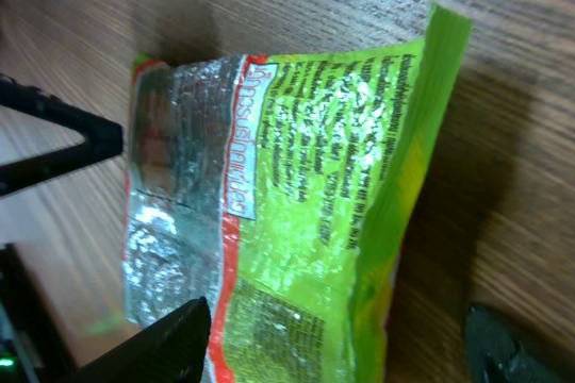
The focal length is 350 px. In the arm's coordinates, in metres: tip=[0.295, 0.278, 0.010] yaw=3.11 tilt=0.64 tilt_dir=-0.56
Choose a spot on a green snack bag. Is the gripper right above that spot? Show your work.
Green snack bag: pixel (282, 142)
Where the gripper would land: (336, 317)
Offset right in the picture: about -0.018 m
Offset up in the picture: about 0.048 m
Picture right, in the arm's axes = (cos(yaw), sin(yaw)) = (cos(3.11), sin(3.11)) = (-1.000, 0.032)
Picture up, in the arm's axes = (-sin(yaw), cos(yaw)) = (-0.032, -1.000)
Move = offset right * picture right + offset up * picture up = -0.018 * (-1.000, 0.032) + 0.048 * (-0.032, -1.000) = (0.016, -0.049) m
Target = tip + move = (0.295, 0.278) + (0.016, -0.049) = (0.311, 0.229) m
Length of the move = sqrt(0.016^2 + (-0.049)^2) = 0.052 m
Lined up (within 0.02 m)? 0.052 >= 0.02, so no
